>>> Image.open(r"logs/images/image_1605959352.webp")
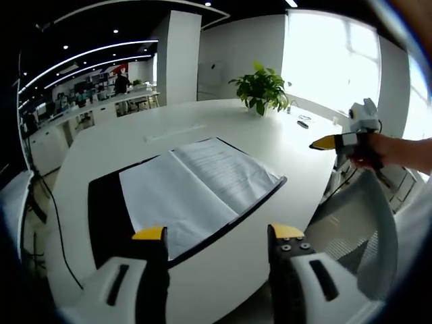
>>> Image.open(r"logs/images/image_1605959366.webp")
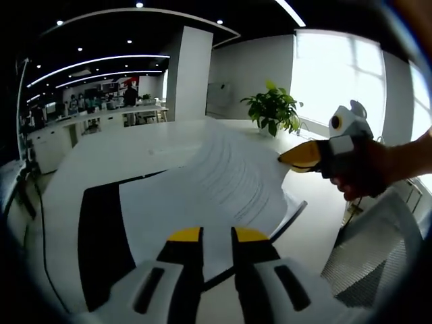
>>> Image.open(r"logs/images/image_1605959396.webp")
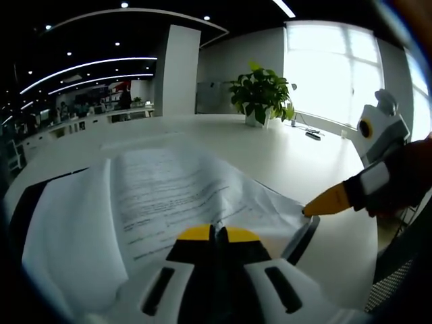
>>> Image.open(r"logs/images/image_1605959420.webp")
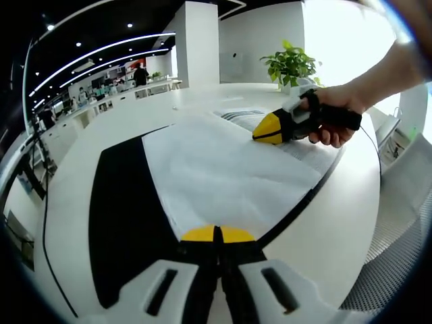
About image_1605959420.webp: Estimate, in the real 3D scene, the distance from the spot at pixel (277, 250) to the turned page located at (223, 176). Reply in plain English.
About 0.108 m, straight-line.

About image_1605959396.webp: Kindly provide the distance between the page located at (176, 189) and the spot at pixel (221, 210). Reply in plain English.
0.062 m

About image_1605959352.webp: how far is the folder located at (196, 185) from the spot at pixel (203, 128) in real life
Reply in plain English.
Roughly 0.381 m in a straight line.

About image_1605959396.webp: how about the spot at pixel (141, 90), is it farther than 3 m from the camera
Yes

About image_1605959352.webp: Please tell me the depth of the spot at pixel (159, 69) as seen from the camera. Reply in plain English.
About 2.358 m.

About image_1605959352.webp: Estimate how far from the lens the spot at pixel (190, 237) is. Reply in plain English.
About 0.215 m.

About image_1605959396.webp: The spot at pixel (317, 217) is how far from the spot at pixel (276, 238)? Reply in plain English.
It's about 0.082 m.

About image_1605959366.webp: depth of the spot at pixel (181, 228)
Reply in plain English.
Approximately 0.216 m.

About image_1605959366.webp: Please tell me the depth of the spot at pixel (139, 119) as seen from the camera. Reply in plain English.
Maybe 3.656 m.

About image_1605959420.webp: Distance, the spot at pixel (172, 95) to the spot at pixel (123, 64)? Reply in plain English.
Somewhere around 6.481 m.

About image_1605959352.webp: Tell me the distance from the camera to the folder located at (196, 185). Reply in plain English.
Roughly 0.317 m.

